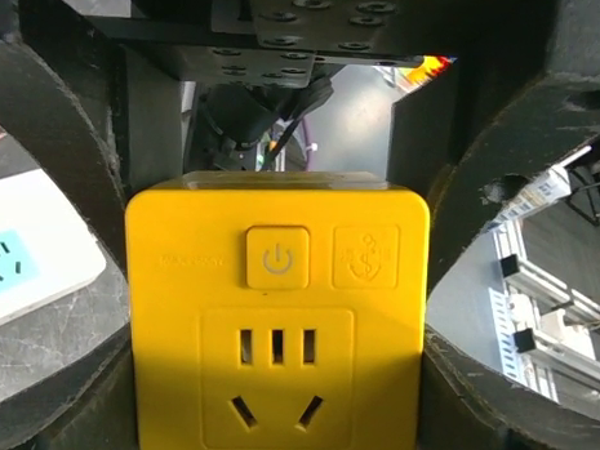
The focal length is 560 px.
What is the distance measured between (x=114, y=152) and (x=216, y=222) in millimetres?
25

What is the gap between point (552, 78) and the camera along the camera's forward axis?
73 millimetres

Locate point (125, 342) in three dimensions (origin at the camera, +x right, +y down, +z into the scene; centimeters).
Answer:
(-3.7, 2.5, 11.5)

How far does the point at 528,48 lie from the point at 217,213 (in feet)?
0.195

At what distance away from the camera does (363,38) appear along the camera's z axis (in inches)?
4.24

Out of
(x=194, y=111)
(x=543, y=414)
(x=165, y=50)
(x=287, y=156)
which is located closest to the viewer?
(x=543, y=414)

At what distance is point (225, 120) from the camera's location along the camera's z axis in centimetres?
50.1

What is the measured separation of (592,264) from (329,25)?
3718 mm

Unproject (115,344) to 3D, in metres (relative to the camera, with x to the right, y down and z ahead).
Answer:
(-0.038, 0.025, 0.114)

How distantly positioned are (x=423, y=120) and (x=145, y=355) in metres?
0.081

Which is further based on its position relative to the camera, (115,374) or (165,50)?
(165,50)

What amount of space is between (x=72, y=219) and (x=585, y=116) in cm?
33.2

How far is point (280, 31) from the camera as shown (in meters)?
0.105

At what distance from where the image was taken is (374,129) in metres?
0.723

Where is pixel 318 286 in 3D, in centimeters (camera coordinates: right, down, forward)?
(0.3, 1.2, 10.9)

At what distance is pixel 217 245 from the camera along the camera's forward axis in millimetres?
108

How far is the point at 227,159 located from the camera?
50.7 centimetres

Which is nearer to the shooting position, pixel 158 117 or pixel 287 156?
pixel 158 117

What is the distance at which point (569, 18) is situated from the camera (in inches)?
2.80

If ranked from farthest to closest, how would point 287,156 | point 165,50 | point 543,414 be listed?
1. point 287,156
2. point 165,50
3. point 543,414

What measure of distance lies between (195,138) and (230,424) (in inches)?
16.06

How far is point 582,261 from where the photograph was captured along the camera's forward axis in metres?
3.270

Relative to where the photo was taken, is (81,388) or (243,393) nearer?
(81,388)
